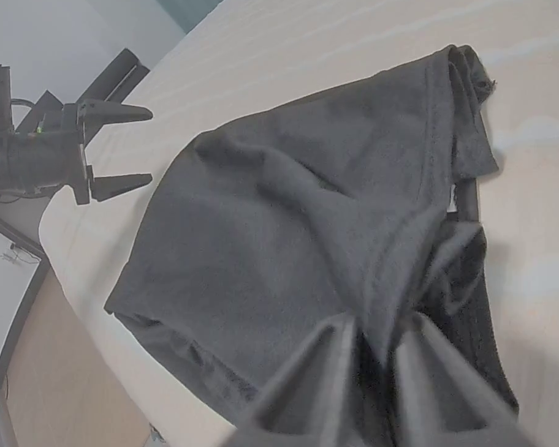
closer to camera (the spot at pixel (412, 193) vs the spot at pixel (134, 35)):
The spot at pixel (412, 193)
the spot at pixel (439, 167) camera range:
13.5 cm
camera depth of the spot at pixel (487, 166):
12.8 cm
the spot at pixel (134, 35)–the spot at pixel (487, 166) distance:
282.4 cm
the spot at pixel (82, 277) observed depth:
42.0 cm
farthest of the spot at pixel (95, 35) and the spot at pixel (282, 195):
The spot at pixel (95, 35)
